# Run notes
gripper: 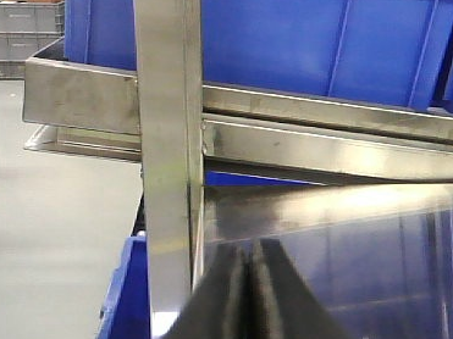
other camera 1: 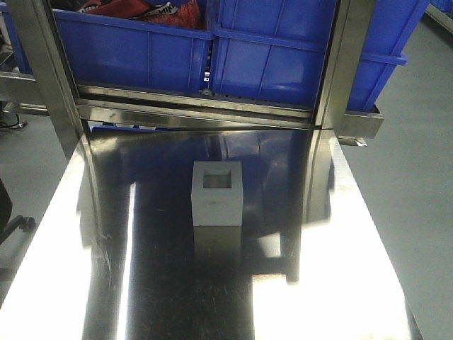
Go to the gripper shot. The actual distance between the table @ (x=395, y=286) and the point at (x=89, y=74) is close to 0.387 meters.
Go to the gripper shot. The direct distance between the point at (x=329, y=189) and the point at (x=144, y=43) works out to 0.243 meters.
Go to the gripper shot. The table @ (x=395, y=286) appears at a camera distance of 0.448 meters.
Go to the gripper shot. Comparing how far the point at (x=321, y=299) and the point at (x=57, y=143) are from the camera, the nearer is the point at (x=321, y=299).
